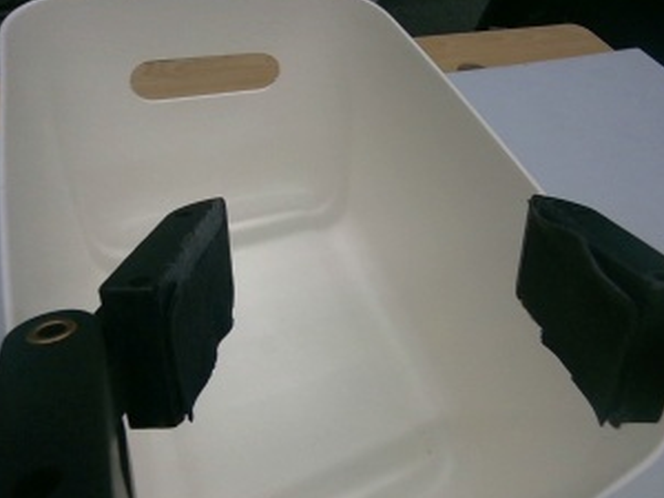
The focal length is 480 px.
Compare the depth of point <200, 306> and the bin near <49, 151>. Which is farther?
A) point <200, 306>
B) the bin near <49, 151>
B

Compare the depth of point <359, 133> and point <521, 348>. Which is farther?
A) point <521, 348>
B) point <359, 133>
B

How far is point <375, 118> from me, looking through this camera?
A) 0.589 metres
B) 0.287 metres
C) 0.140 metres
B

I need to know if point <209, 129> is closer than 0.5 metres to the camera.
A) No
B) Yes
B

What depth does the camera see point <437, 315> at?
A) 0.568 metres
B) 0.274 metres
B

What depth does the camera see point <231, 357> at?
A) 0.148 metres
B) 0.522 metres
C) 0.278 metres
C

